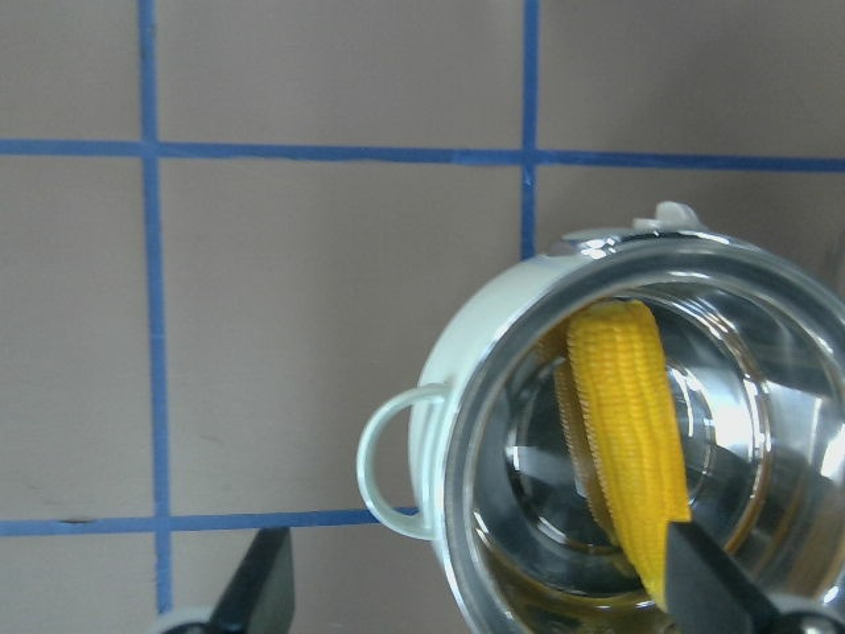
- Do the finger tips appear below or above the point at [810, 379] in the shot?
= below
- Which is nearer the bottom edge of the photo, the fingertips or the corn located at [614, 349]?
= the fingertips
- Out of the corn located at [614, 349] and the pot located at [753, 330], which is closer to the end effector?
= corn
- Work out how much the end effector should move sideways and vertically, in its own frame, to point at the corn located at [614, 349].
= right 3.4 inches / up 1.0 inches
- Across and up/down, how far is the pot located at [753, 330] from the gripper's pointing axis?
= right 6.7 inches / up 1.3 inches
